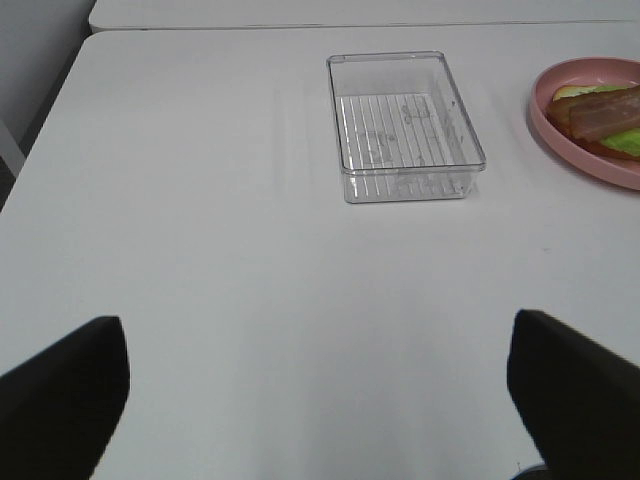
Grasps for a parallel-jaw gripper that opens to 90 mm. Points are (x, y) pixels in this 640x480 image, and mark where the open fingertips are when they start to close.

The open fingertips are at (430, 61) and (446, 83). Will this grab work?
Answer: No

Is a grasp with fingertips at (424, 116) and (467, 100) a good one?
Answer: Yes

